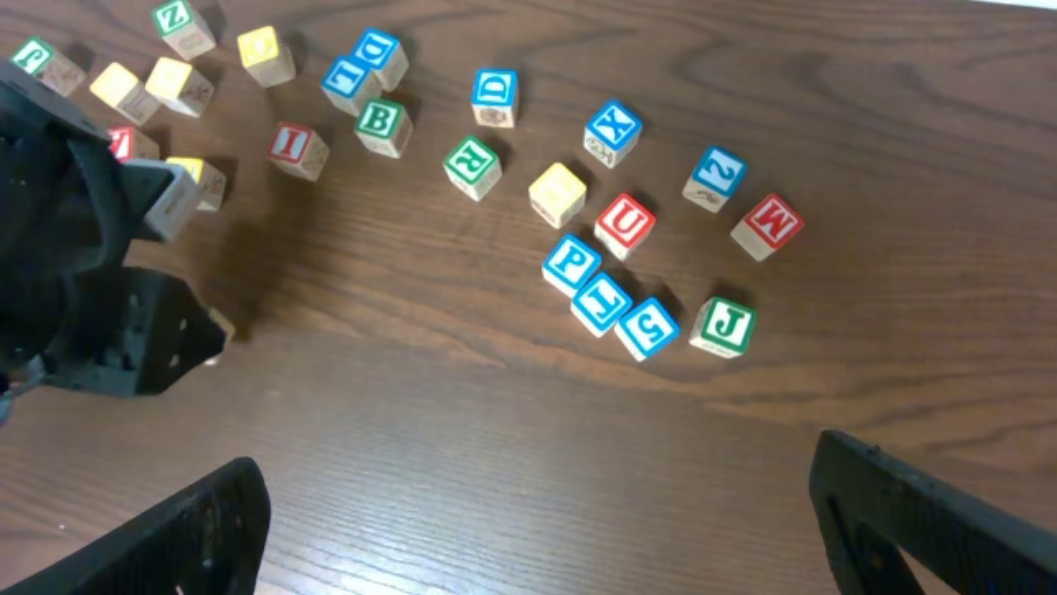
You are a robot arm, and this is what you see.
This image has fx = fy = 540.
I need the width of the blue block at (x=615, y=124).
Maybe 1.2 inches.
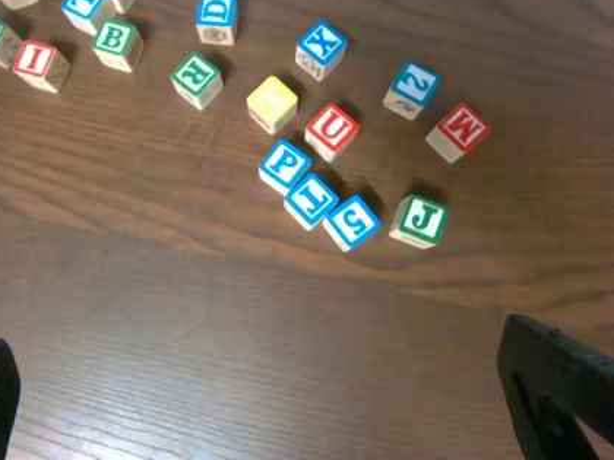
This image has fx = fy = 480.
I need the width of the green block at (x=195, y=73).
Maybe 1.2 inches.
